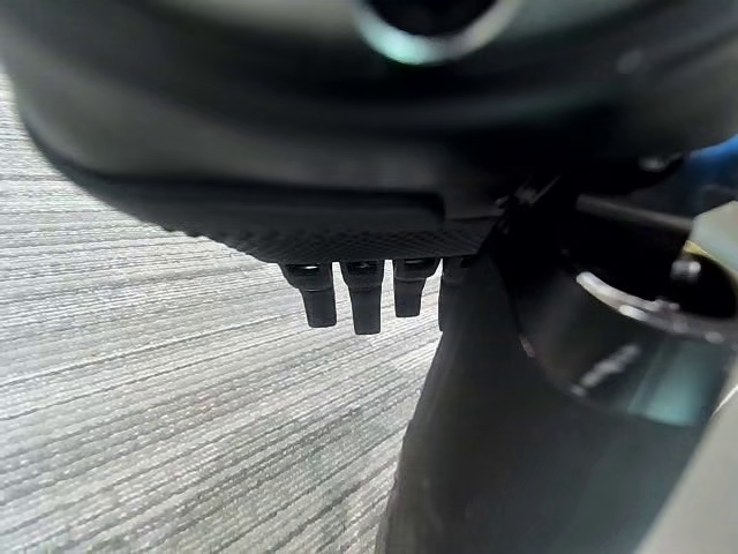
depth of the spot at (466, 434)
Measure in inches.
2.6
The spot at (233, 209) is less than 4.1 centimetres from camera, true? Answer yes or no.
No.
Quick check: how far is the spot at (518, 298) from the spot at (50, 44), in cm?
7.3
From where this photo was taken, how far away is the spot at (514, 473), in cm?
6.1
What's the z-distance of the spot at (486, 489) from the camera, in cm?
6.4
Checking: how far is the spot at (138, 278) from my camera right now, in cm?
26.4
